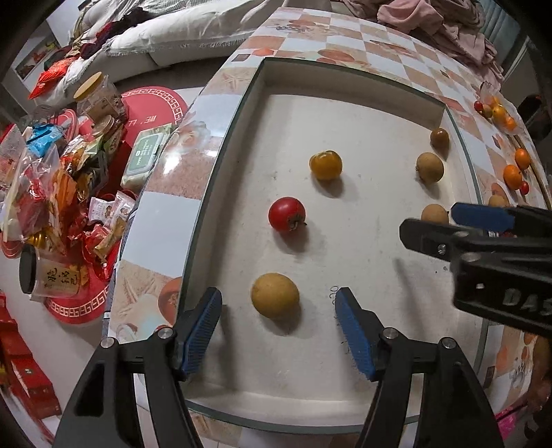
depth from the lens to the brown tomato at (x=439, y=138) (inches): 6
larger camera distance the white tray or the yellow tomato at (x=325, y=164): white tray
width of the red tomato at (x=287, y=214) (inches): 1
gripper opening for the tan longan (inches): 1
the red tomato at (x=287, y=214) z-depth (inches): 5
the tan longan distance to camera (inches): 4
